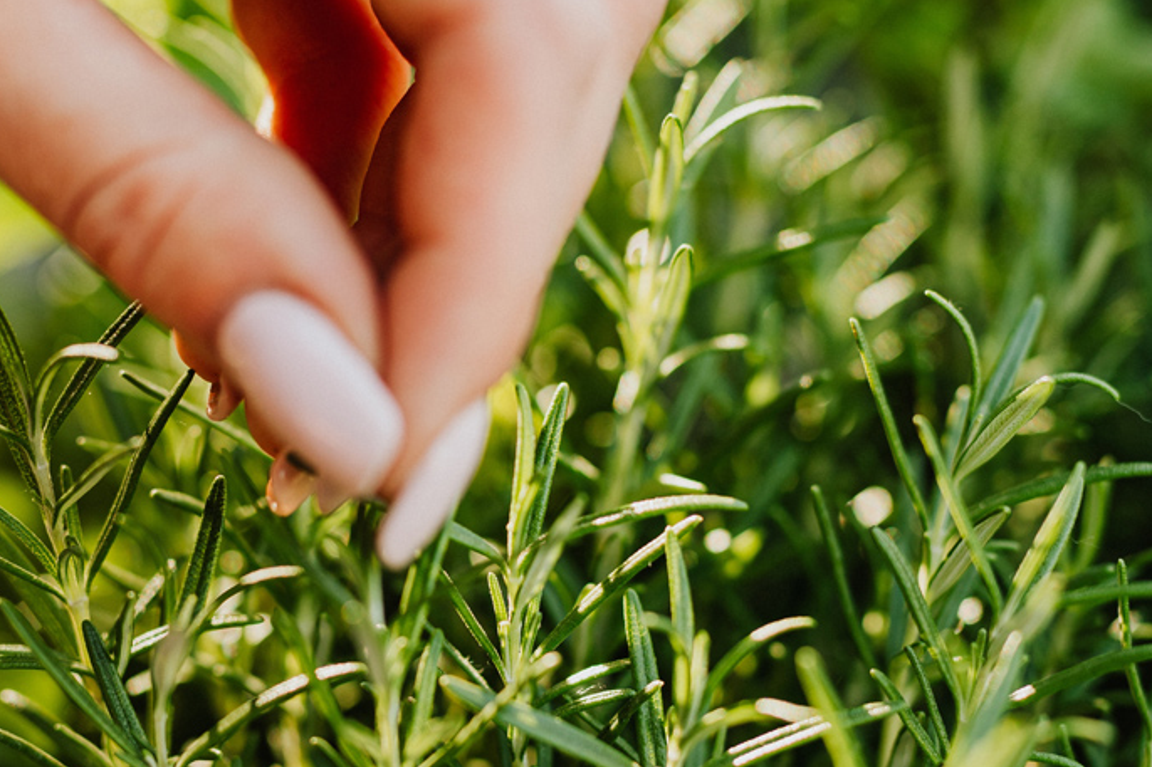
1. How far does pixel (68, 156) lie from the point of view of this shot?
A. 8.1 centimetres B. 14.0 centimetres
B
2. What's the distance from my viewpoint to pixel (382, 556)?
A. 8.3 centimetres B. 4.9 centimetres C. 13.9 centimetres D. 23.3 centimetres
C
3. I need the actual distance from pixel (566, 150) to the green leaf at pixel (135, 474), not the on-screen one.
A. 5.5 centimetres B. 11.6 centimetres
A
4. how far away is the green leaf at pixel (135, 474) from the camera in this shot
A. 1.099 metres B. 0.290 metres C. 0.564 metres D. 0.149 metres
D
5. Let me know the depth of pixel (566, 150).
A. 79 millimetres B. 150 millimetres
B
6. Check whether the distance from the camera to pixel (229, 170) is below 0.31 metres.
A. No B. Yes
B
